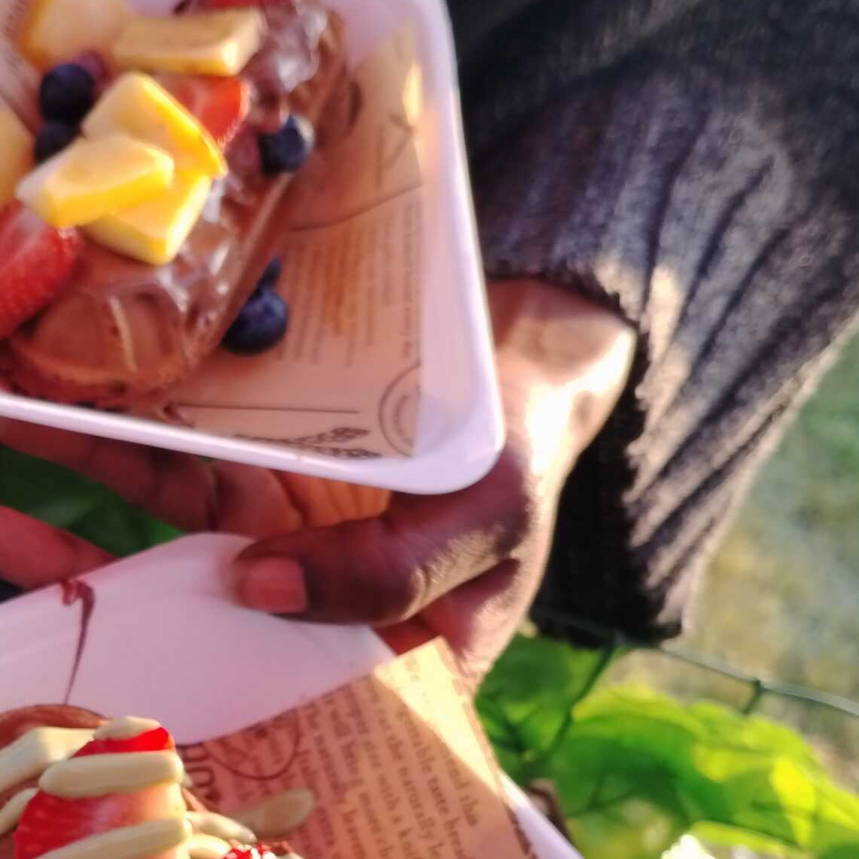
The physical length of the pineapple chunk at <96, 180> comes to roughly 0.036 m.
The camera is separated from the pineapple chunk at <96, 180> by 0.390 m.
